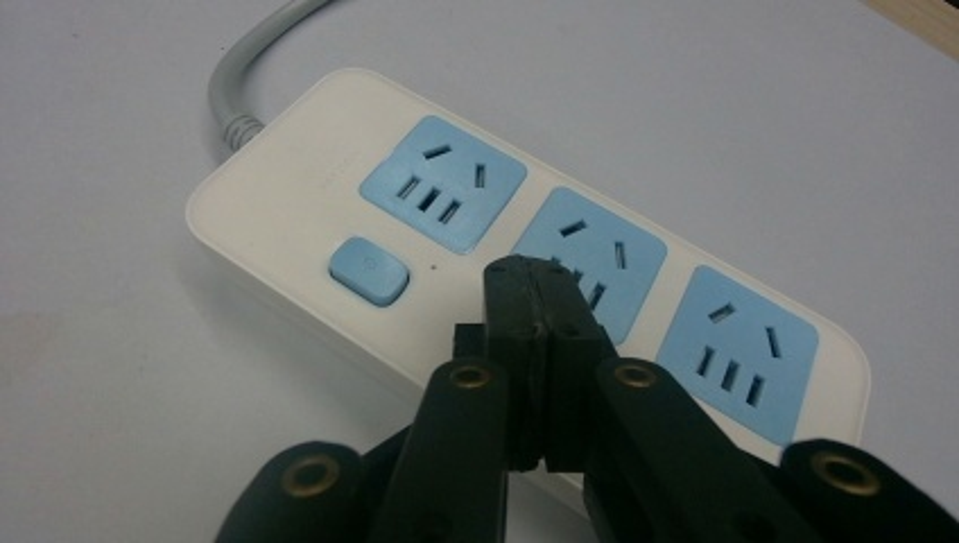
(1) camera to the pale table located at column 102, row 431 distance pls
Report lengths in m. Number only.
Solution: 0.120
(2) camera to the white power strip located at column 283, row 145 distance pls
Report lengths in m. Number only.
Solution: 0.130
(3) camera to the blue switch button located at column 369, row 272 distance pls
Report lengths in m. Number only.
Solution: 0.114
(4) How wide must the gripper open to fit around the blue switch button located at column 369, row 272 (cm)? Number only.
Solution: 1.2
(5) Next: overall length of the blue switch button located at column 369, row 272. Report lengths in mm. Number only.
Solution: 18
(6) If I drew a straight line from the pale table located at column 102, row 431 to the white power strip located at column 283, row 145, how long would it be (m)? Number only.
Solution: 0.084
